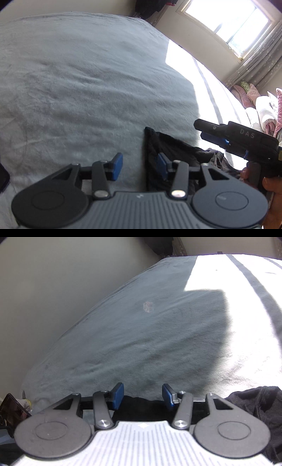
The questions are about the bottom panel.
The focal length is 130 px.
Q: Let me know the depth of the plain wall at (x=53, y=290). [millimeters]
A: Roughly 942 millimeters.
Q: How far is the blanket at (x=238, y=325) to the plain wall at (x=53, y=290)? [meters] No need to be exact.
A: Looks like 1.41 meters.
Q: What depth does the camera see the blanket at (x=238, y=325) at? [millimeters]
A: 217 millimeters from the camera.
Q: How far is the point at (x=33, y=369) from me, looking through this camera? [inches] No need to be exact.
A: That's 25 inches.
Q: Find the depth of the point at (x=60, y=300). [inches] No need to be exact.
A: About 41 inches from the camera.
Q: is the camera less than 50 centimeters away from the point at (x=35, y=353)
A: Nope.
